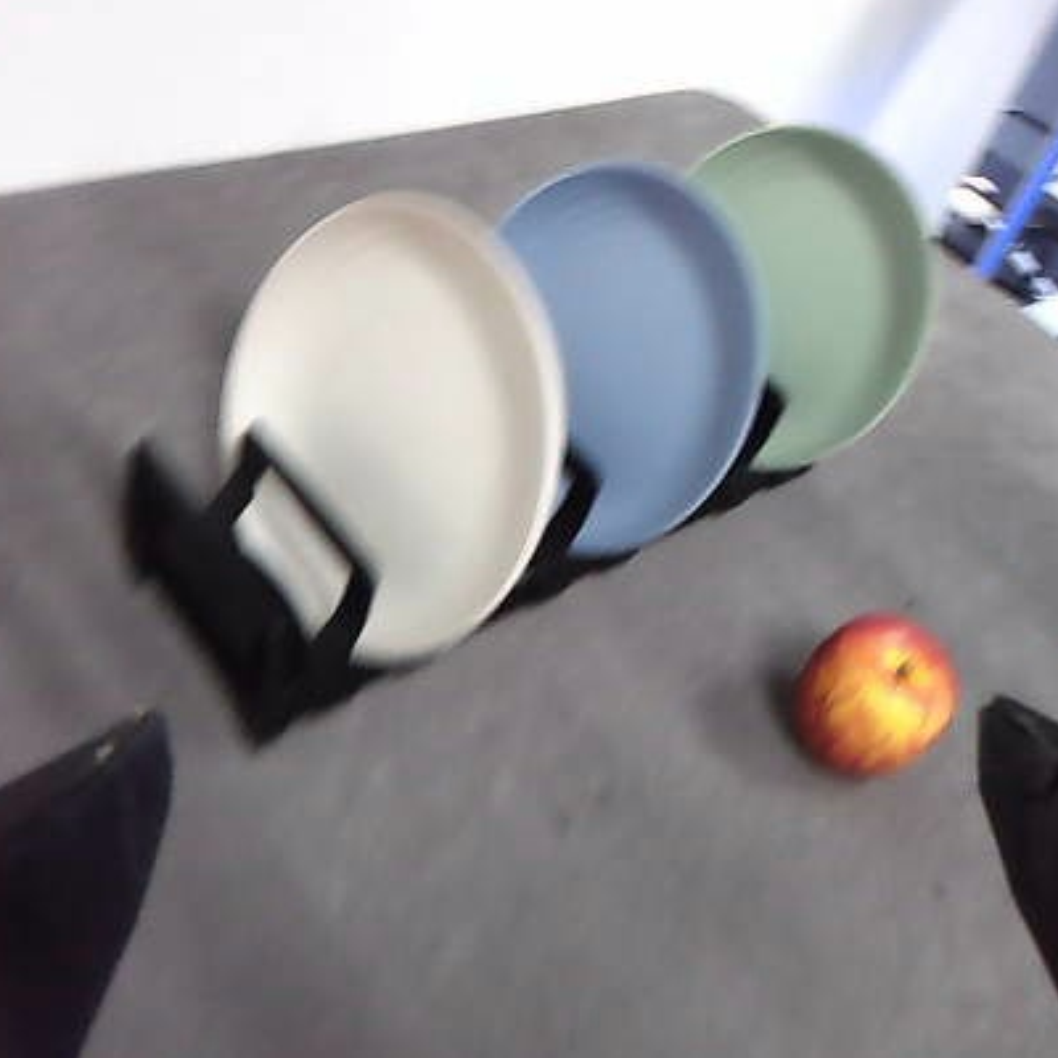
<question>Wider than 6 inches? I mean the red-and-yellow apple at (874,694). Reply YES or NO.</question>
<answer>NO</answer>
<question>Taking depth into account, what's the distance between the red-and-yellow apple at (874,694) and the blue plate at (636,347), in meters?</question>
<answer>about 0.214 meters</answer>
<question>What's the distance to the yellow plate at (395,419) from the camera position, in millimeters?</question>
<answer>about 571 millimeters</answer>
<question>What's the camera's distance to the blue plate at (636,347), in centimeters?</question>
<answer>about 63.3 centimeters</answer>
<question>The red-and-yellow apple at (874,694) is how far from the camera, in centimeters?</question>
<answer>about 57.0 centimeters</answer>
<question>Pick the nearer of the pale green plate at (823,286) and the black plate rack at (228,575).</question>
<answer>the black plate rack</answer>
